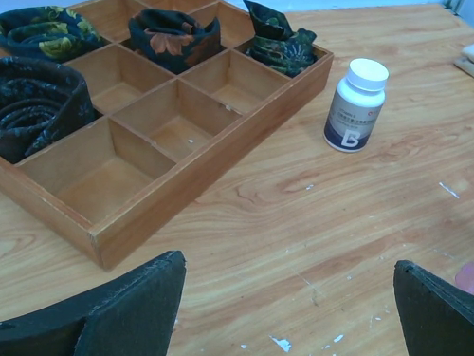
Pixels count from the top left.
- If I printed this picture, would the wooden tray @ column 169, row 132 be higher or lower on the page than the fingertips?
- higher
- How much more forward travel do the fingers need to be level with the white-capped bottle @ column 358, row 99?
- 23.9 centimeters
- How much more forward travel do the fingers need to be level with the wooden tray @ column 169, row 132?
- 22.4 centimeters
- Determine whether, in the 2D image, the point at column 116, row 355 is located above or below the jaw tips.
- below
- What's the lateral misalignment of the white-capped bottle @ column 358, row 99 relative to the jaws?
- 6.2 centimeters right
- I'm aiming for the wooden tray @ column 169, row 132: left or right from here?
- left
